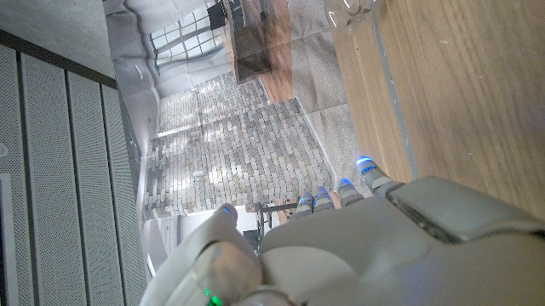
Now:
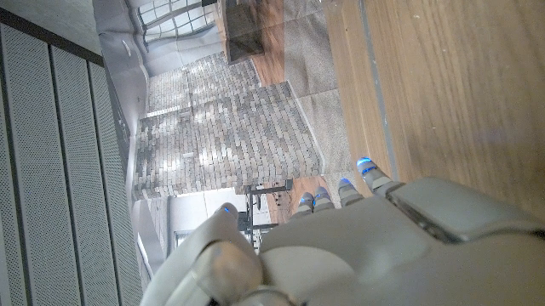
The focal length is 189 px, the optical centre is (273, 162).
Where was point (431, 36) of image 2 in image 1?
[463, 62]
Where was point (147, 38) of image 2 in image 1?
[158, 62]
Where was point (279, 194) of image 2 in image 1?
[291, 211]
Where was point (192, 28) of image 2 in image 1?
[202, 50]
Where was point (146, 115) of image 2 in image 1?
[157, 135]
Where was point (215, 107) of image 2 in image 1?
[224, 125]
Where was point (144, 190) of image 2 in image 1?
[154, 210]
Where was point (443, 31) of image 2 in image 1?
[478, 58]
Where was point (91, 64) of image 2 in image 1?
[104, 87]
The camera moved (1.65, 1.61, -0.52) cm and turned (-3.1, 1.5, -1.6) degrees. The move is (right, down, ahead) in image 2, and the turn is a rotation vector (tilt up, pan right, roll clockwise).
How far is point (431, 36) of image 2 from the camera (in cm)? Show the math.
Match in image 1: (463, 62)
Lens distortion: small, but non-square pixels can throw off triangulation
Estimated depth ~ 13.8 cm
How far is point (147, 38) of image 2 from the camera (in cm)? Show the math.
Match in image 1: (158, 62)
Lens distortion: small, but non-square pixels can throw off triangulation
Estimated depth ~ 68.1 cm
